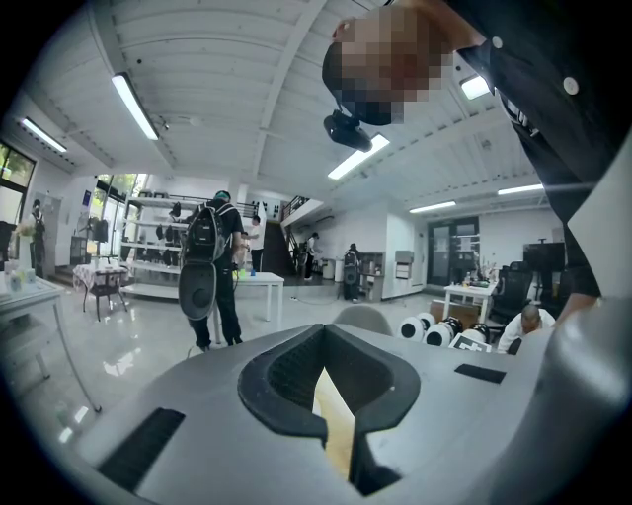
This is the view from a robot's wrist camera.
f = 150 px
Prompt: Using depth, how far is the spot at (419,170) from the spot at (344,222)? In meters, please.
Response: 2.837

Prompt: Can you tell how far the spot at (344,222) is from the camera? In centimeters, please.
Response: 492.4

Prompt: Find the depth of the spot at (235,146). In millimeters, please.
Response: 2056

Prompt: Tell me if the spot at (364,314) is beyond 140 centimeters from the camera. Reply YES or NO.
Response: NO

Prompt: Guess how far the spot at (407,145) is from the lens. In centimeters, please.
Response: 184.7

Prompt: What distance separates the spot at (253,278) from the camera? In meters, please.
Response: 1.601

